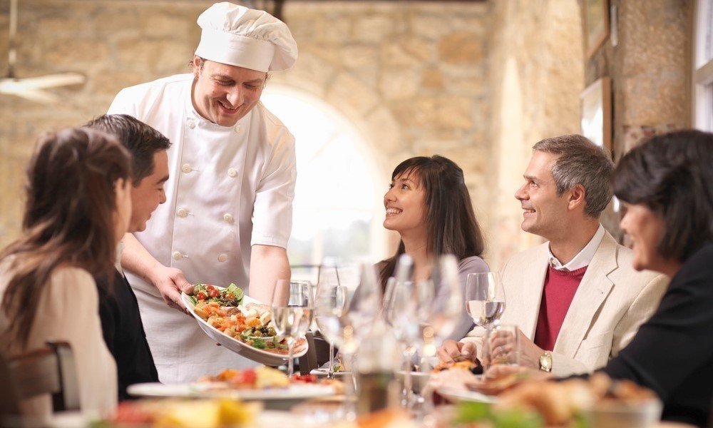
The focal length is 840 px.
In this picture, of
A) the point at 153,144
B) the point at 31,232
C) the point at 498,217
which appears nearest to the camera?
the point at 31,232

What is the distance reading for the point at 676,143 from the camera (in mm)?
1634

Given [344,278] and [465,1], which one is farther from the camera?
[465,1]

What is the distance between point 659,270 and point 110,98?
622cm

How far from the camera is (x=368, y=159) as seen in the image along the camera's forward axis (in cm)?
732

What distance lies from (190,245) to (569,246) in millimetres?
1288

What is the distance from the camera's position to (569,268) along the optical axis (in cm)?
276

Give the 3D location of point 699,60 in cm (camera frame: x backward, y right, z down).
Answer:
(-346, 142, -63)

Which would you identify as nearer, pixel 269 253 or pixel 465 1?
pixel 269 253

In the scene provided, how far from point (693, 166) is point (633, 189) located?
12 centimetres

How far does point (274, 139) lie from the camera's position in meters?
3.06

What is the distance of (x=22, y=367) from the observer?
1.33m

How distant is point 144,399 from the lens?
69.7 inches

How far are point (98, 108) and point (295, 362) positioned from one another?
4.86 metres

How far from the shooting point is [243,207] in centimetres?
303

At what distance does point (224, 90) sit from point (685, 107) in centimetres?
200

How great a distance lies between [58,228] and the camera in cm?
158

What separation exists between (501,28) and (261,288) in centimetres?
435

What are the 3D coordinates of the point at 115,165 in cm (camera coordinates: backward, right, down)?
(-163, -47, -10)

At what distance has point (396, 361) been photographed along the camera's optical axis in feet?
4.87

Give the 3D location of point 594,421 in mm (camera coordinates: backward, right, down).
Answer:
(-1067, 304, 265)

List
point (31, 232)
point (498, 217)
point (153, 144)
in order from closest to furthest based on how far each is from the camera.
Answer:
point (31, 232), point (153, 144), point (498, 217)

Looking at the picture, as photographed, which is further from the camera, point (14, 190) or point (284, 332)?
point (14, 190)
